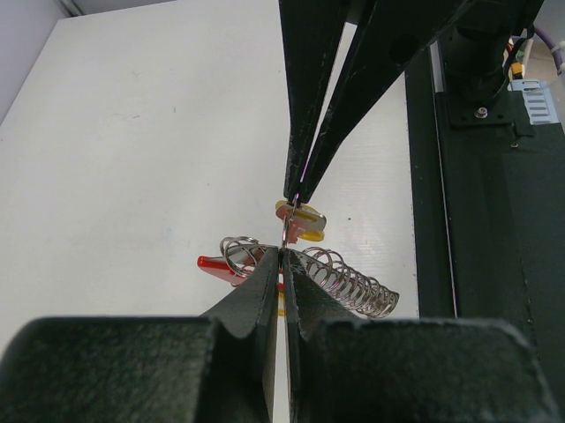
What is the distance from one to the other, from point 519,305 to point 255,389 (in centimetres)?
35.6

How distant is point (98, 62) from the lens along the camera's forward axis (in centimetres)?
63.7

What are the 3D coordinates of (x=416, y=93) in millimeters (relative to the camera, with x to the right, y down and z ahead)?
(178, -166, 464)

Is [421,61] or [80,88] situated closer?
[421,61]

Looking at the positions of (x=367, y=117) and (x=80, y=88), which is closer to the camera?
(x=367, y=117)

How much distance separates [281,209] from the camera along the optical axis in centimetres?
15.7

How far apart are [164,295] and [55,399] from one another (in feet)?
1.345

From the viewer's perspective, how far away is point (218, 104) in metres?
0.528

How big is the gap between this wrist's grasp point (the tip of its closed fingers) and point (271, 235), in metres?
0.268

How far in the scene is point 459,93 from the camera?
437 millimetres

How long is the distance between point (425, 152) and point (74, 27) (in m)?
0.735

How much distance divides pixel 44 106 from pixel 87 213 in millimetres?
273

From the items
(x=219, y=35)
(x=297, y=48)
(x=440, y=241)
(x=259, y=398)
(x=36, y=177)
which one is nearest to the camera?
(x=259, y=398)

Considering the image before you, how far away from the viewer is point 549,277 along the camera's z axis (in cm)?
33.3

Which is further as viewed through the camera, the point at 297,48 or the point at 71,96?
the point at 71,96

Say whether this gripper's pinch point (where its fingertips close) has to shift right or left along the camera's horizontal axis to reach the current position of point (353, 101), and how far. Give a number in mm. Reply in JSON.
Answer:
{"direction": "right", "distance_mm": 24}

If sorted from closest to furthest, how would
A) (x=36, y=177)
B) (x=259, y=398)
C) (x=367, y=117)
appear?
(x=259, y=398)
(x=367, y=117)
(x=36, y=177)

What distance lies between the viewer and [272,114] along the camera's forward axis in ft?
1.633

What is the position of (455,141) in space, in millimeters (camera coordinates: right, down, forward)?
(209, -92, 418)

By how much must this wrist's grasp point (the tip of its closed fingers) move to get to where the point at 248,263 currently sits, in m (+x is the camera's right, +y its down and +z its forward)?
(-0.016, 0.006, 0.024)

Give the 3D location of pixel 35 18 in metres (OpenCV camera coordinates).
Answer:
(-0.488, -0.391, 0.674)

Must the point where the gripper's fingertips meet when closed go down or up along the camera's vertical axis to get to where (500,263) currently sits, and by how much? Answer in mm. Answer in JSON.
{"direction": "down", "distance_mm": 31}

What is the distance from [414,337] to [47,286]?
1.755ft

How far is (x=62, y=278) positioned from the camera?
45.1 centimetres

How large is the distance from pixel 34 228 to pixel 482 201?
593 mm

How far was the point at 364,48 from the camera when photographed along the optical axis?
10.0cm

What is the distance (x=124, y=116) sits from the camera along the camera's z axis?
22.05 inches
